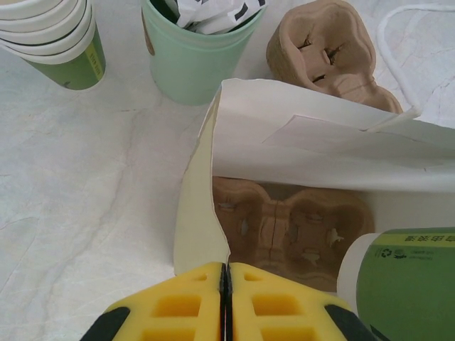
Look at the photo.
Counting everything to the gripper's right as seen by the camera, is the cup carrier located at (291, 231) one of the things counted? Answer in JSON.
=> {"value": "yes"}
To keep clear of the cup carrier located at (291, 231), should the operator jog the gripper to the right or left, as seen in the camera image? Answer in JSON.
=> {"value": "left"}
If the gripper ignored the item closer to the image's bottom edge, which of the cup carrier located at (291, 231) or the stirrer cup located at (192, 60) would it pick? Answer in JSON.
=> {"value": "the stirrer cup"}
In pixel coordinates where y counts downward from the top row, which of the cup carrier located at (291, 231) or the stirrer cup located at (192, 60) has the larger y value? Answer in JSON.
=> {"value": "the cup carrier"}
